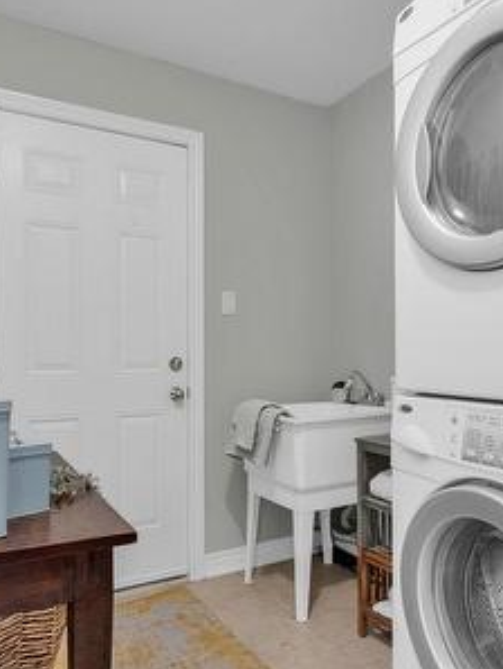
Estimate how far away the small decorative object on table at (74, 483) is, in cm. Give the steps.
Endpoints: (60, 454), (60, 508)
True size ≈ 11.4 cm
Size in pixels = 508 − 454 = 54 px
Focal length ≈ 580 px
Depth = focal length × true size ÷ size in pixels = 580 × 11.4 ÷ 54 = 122.4 cm
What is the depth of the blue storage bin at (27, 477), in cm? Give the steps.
Endpoints: (31, 444), (28, 515)
True size ≈ 13.0 cm
Size in pixels = √((31 − 28)² + (515 − 444)²) = 71 px
Depth = focal length × true size ÷ size in pixels = 580 × 13.0 ÷ 71 = 106.2 cm
